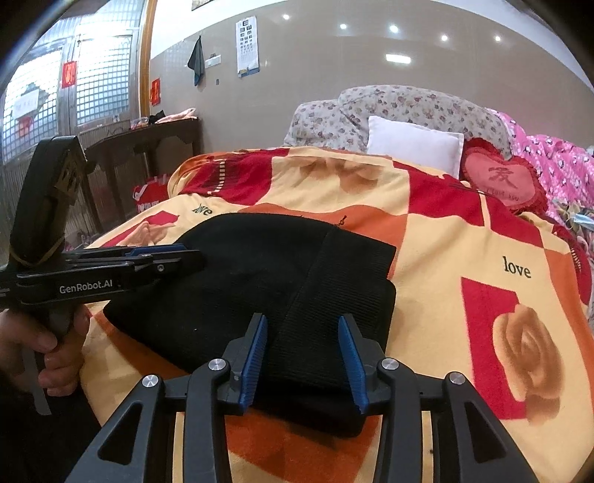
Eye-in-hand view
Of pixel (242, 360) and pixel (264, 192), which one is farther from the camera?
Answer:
pixel (264, 192)
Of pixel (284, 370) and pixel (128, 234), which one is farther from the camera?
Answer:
pixel (128, 234)
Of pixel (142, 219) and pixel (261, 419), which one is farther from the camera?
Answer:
pixel (142, 219)
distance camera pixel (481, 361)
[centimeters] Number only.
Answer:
12.1
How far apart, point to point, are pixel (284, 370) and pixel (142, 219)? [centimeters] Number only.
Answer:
39.8
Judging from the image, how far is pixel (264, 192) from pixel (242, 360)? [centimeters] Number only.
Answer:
36.0
